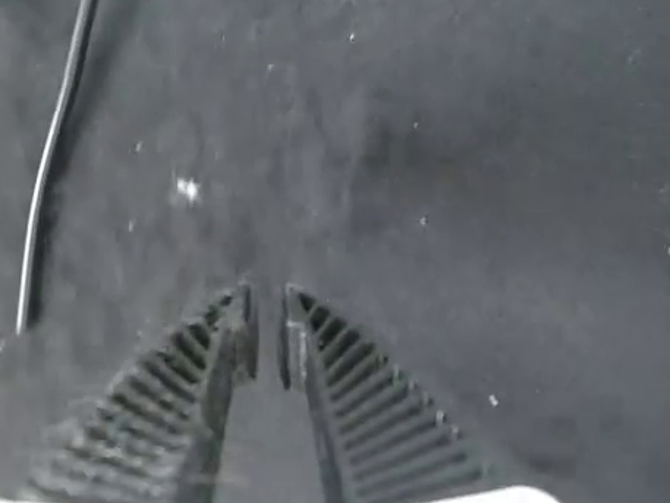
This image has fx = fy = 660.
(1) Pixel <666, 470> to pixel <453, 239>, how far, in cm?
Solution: 8.3 cm
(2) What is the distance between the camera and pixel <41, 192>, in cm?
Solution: 16.5 cm
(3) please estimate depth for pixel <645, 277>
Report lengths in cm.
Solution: 16.8 cm
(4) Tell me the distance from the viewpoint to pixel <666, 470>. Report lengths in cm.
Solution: 18.0 cm
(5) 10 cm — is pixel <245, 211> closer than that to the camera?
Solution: no
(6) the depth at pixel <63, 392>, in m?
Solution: 0.179 m
